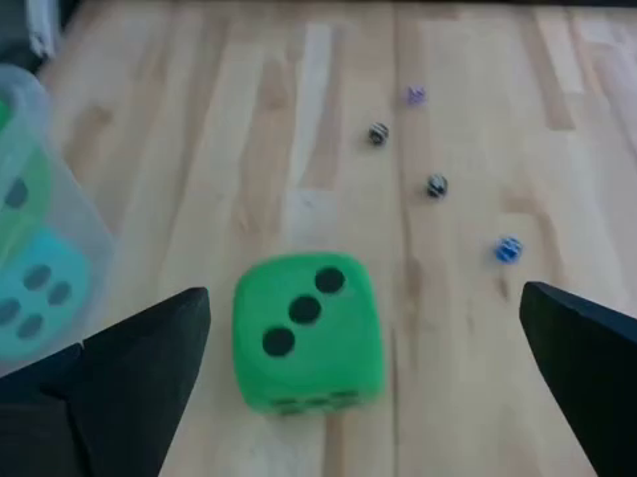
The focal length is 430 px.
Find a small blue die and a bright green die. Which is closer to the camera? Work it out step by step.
Small blue die: pixel (510, 247), depth: about 32.5 cm
Bright green die: pixel (308, 355), depth: about 21.8 cm
Depths: 21.8 < 32.5
Answer: bright green die
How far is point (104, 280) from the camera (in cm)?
32.7
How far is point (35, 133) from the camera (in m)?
0.213
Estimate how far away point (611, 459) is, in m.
0.079
